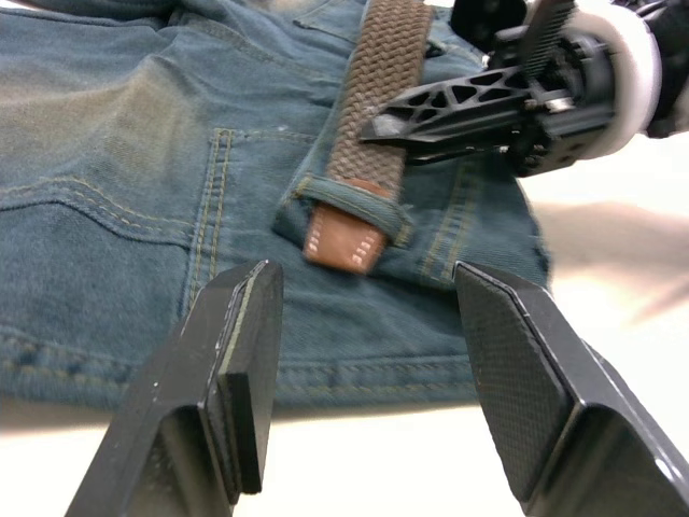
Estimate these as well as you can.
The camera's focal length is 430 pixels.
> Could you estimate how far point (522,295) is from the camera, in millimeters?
approx. 74 millimeters
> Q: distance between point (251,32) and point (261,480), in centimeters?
approx. 28.4 centimeters
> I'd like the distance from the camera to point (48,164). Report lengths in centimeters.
approx. 16.3 centimeters
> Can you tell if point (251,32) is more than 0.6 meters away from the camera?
no
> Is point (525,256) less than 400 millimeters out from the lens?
yes
